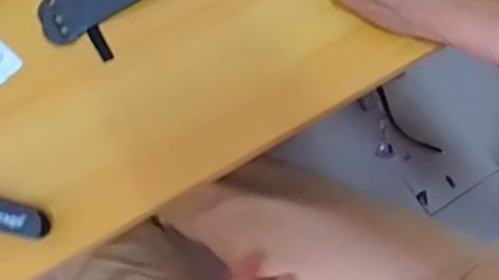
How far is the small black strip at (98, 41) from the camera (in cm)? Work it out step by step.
Endpoints: (91, 27), (109, 61)
Actual size ≈ 2.7 cm
Size in pixels = √((109 - 91)² + (61 - 27)²) = 38 px
Focal length ≈ 610 px
Distance from the camera = focal length × actual size / size in pixels = 610 × 2.7 / 38 = 43.3 cm
